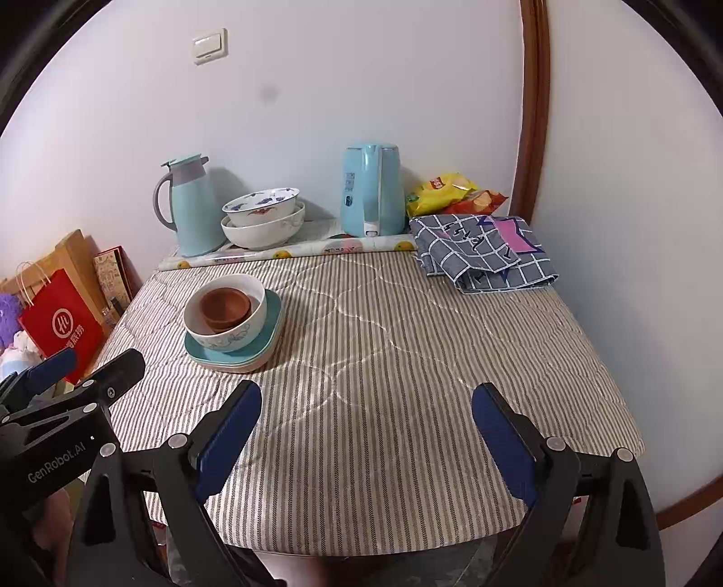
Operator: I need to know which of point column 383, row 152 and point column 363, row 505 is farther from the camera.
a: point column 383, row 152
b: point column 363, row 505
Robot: a
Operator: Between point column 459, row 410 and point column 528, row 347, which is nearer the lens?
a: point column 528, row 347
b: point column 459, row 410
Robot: b
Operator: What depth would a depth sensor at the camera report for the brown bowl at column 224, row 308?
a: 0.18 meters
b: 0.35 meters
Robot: b
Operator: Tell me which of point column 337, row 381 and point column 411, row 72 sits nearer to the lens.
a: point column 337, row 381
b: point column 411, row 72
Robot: a
